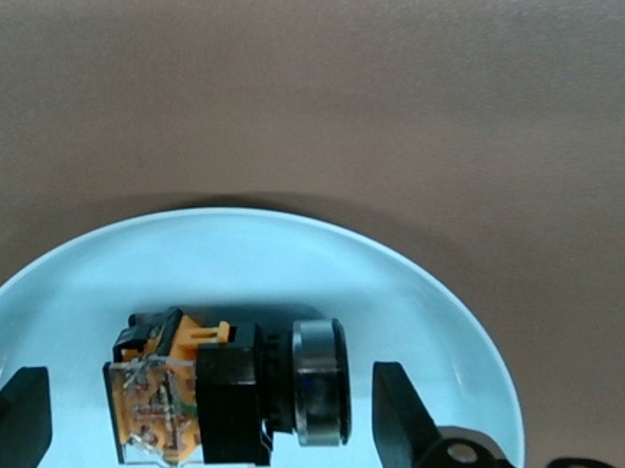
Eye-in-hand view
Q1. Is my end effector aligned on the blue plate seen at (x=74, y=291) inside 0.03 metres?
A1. nope

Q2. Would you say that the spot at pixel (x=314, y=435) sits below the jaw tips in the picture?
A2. Yep.

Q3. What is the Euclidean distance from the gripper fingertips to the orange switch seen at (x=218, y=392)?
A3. The orange switch seen at (x=218, y=392) is 0.6 inches away.

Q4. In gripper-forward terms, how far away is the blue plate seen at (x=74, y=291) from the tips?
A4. Roughly 0.4 inches ahead of the tips.

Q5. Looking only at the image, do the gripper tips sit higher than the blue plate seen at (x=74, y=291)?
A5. Nope.

